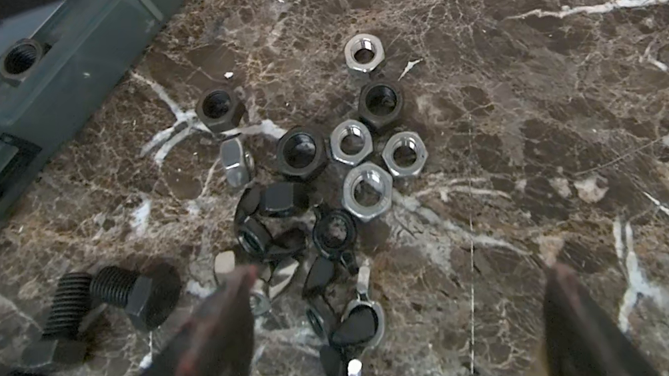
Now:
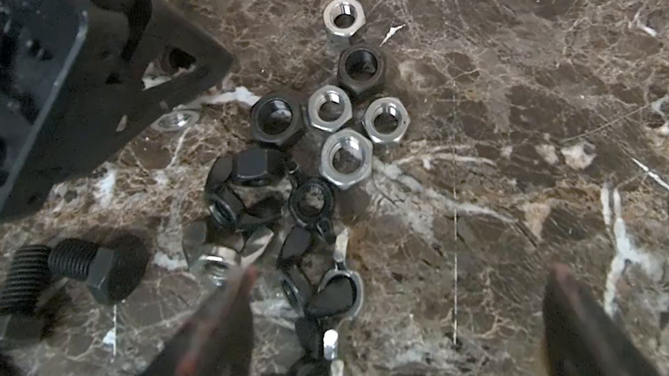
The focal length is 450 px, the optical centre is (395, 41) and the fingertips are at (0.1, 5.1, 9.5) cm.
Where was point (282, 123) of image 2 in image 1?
[306, 156]
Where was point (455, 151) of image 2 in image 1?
[471, 183]
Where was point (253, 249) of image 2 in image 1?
[280, 279]
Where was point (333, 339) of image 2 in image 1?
[357, 368]
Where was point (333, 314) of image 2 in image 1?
[356, 343]
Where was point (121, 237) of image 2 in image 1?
[156, 265]
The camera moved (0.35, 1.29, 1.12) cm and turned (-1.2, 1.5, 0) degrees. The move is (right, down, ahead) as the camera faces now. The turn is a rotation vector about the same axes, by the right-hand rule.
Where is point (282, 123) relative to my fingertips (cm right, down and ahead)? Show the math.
In image 1: (306, 156)
Lens distortion: small, but non-square pixels can throw off triangulation
Depth ≈ 22.0 cm
Right of the camera ≈ -5.6 cm
Down from the camera ≈ 3.7 cm
Offset = (right, down, depth) − fingertips = (-5.6, 3.7, 22.0) − (0.1, 5.1, 9.5) = (-5.7, -1.4, 12.5) cm
Would the fingertips close on that exact spot? no
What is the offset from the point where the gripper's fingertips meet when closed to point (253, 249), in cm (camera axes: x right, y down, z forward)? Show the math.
In image 1: (280, 279)
Lens distortion: small, but non-square pixels can throw off triangulation
Depth ≈ 19.1 cm
Right of the camera ≈ -6.1 cm
Down from the camera ≈ 8.2 cm
Offset = (right, down, depth) − fingertips = (-6.1, 8.2, 19.1) − (0.1, 5.1, 9.5) = (-6.2, 3.1, 9.6) cm
Would the fingertips close on that exact spot? no
